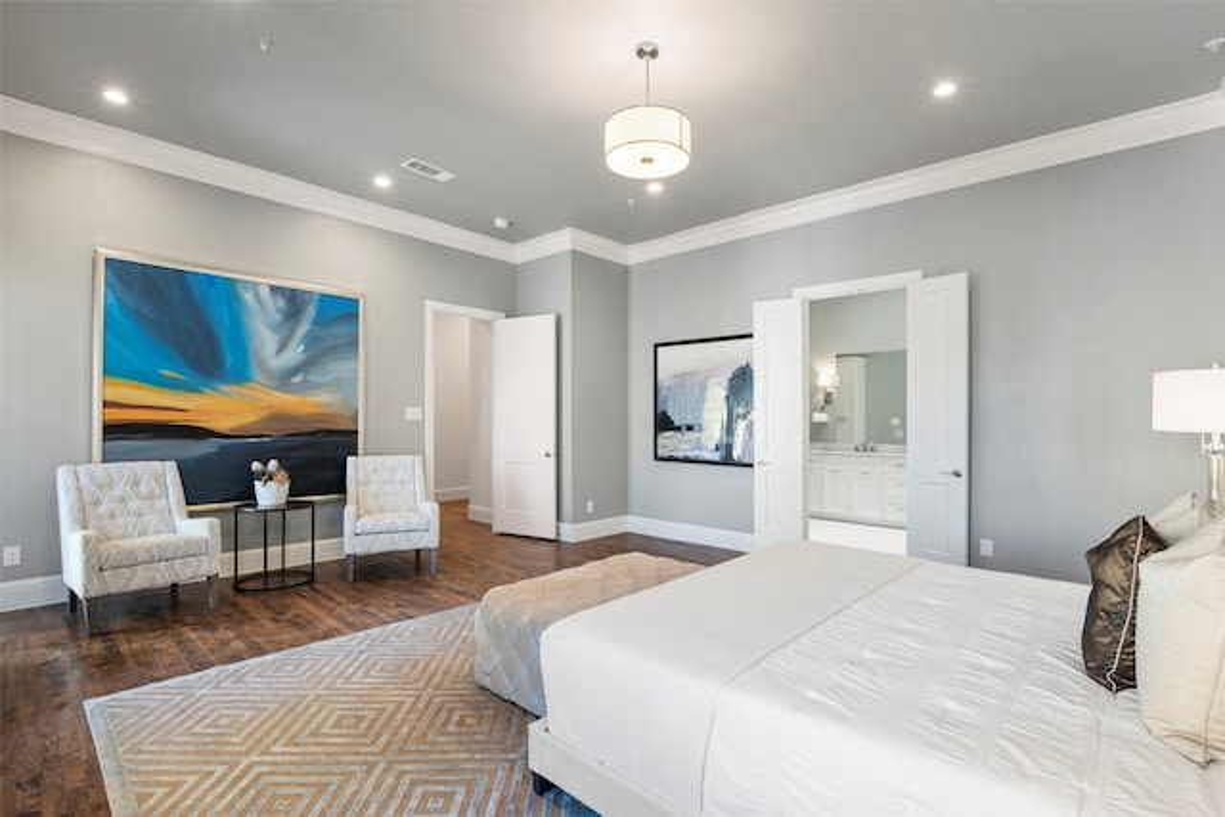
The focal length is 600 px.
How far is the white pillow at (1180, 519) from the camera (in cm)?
171.0
